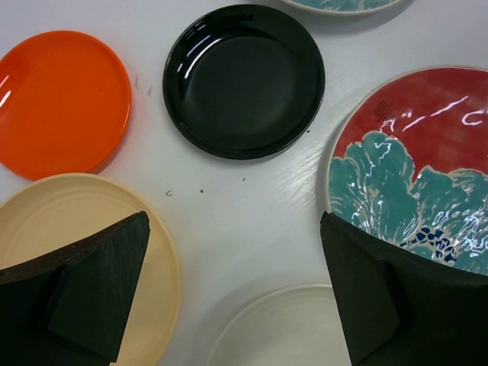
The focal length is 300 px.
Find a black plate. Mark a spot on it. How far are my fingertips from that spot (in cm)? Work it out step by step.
Where the fingertips would meet: pixel (233, 220), depth ≈ 14.9 cm
Black plate: pixel (245, 78), depth ≈ 28.7 cm
Forward = object depth - fingertip depth = 28.7 - 14.9 = 13.8 cm
Right of the fingertips ≈ 0.5 cm
Down from the fingertips ≈ -12.0 cm
Straight-line distance = √(forward² + right² + down²) = √(13.8² + 0.5² + (-12.0)²) = 18.3 cm
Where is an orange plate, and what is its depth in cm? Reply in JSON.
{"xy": [65, 85], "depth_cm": 30.2}
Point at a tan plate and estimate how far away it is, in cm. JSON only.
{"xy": [62, 209], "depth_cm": 28.7}
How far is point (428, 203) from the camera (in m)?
0.259
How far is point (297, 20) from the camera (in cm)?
29.6
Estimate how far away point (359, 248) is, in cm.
9.8
